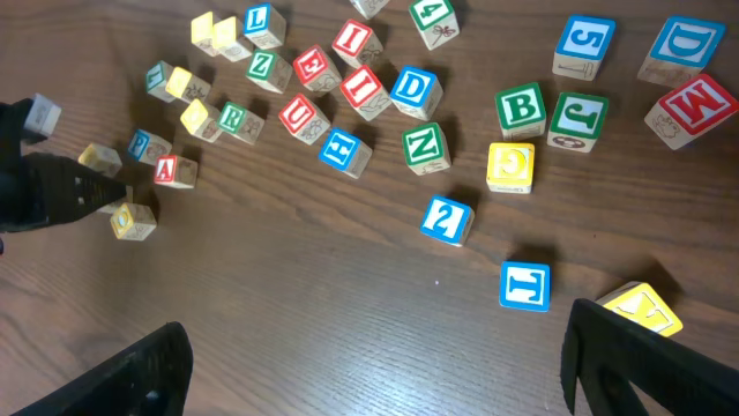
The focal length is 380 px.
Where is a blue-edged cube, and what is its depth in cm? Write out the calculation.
Position in the image: (589, 30)
Edges: (561, 38), (603, 55)
Apparent size = √((603 - 561)² + (55 - 38)²) = 45 px
Real size ≈ 3.0 cm
Distance from the camera = focal length · real size / apparent size = 380 · 3.0 / 45 = 25.3 cm
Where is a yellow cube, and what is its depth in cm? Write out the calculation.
Position in the image: (512, 155)
Edges: (488, 165), (532, 169)
Apparent size = √((532 - 488)² + (169 - 165)²) = 44 px
Real size ≈ 2.9 cm
Distance from the camera = focal length · real size / apparent size = 380 · 2.9 / 44 = 25.0 cm
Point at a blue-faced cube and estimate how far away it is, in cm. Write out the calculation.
Position in the image: (524, 276)
Edges: (500, 284), (549, 288)
Apparent size = √((549 - 500)² + (288 - 284)²) = 49 px
Real size ≈ 3.0 cm
Distance from the camera = focal length · real size / apparent size = 380 · 3.0 / 49 = 23.3 cm
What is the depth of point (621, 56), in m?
0.274
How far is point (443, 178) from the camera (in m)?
0.310
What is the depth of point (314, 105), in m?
0.343
